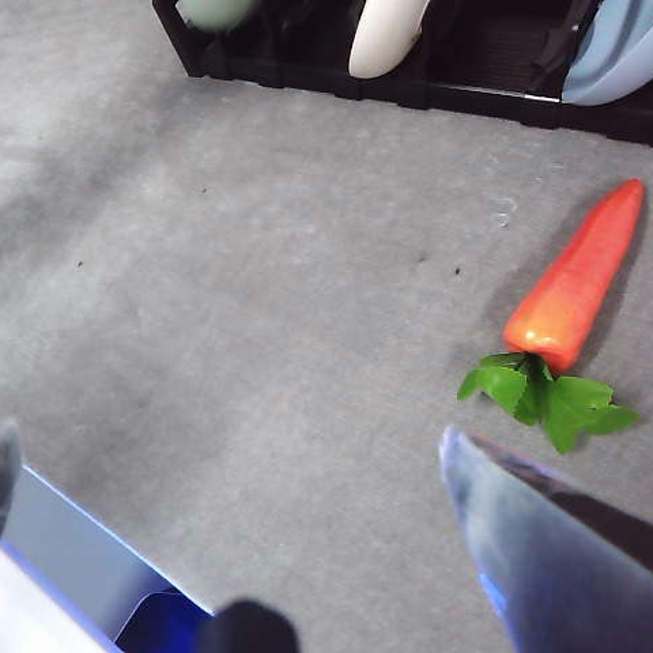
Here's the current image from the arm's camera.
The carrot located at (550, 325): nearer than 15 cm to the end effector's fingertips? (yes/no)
No.
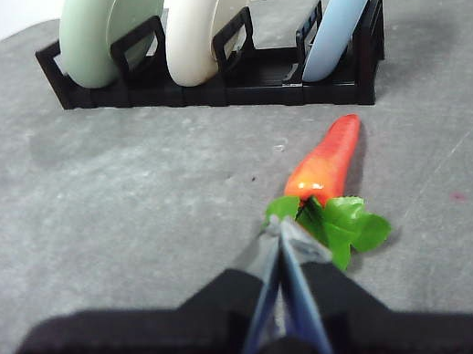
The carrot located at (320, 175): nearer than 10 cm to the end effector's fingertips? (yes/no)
No.
